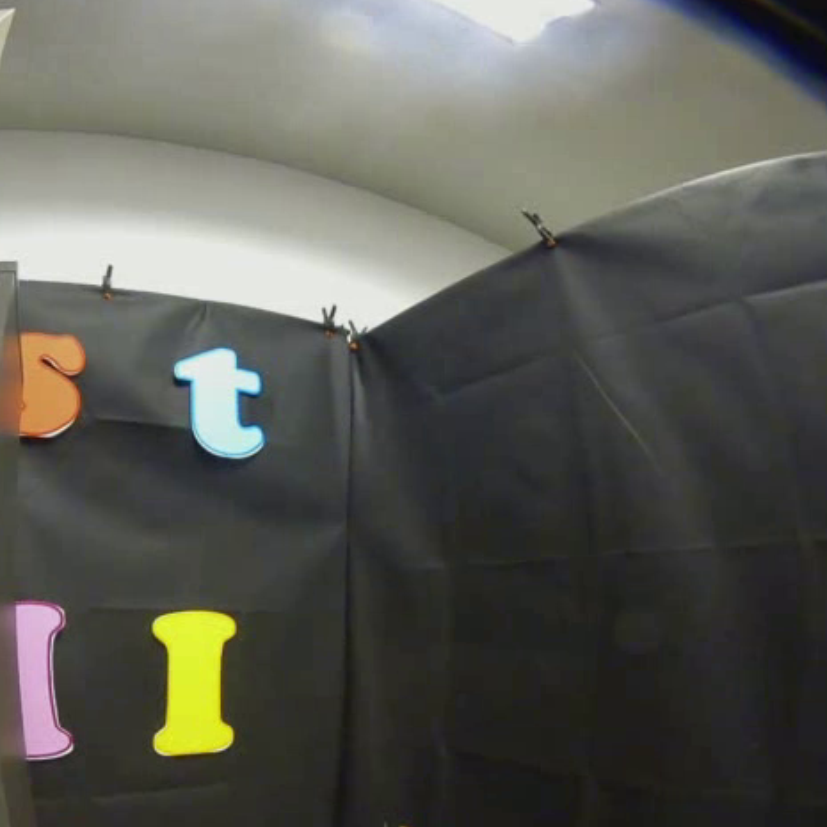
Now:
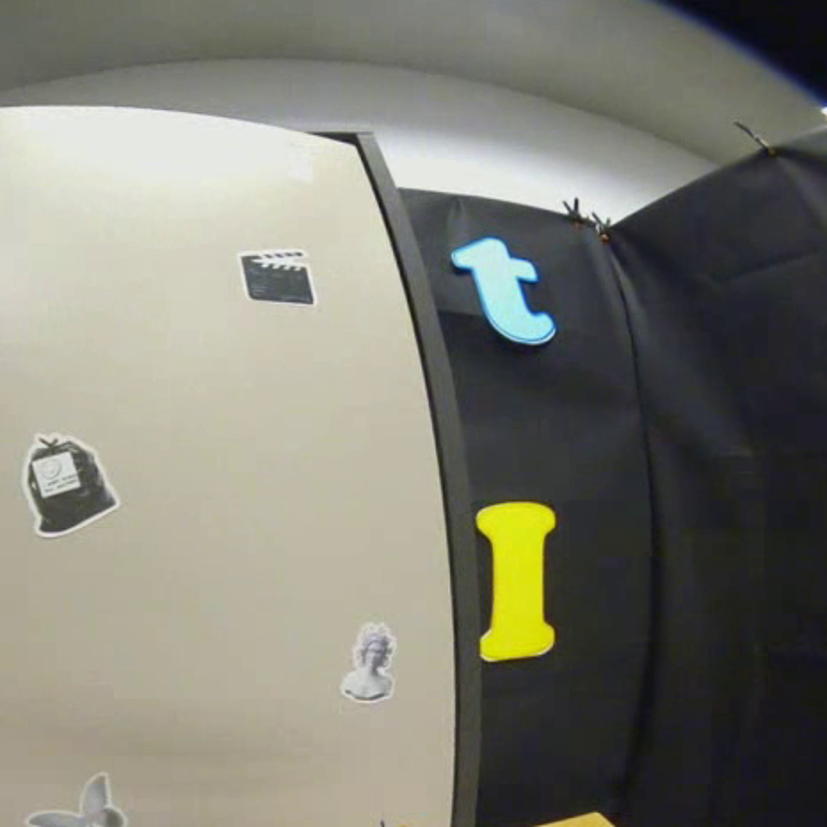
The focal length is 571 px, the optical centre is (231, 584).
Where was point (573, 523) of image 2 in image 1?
[257, 631]
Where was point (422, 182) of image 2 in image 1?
[173, 286]
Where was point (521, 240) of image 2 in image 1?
[259, 350]
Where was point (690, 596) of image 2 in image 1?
[378, 698]
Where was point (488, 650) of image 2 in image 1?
[162, 745]
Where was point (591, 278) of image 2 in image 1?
[324, 389]
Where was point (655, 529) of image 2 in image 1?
[348, 634]
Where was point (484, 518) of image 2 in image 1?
[159, 624]
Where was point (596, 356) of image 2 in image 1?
[308, 468]
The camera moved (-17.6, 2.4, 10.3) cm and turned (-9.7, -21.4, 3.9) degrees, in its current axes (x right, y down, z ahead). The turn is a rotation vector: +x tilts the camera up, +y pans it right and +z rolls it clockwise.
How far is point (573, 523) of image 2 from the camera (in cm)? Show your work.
Match in image 1: (257, 631)
Lens distortion: too large to triangulate
Depth ~ 89.6 cm
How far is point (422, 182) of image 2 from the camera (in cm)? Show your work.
Match in image 1: (173, 286)
Lens distortion: too large to triangulate
Depth ~ 85.8 cm
